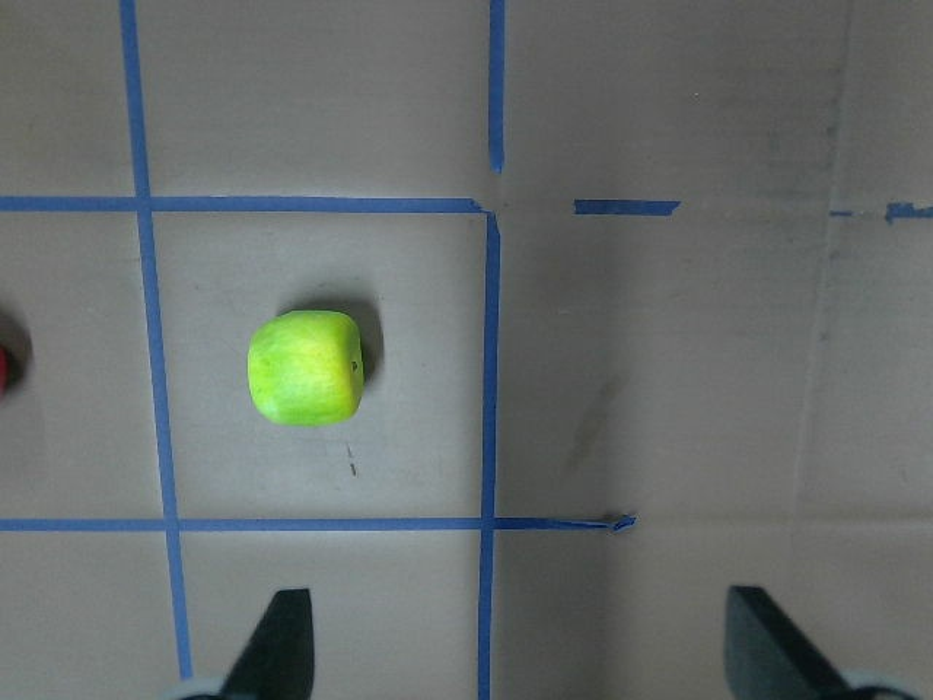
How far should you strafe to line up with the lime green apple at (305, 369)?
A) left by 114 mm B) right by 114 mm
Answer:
A
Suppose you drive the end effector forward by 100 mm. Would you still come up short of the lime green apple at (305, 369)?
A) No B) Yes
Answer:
B
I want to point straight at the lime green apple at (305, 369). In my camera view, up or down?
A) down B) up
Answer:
B
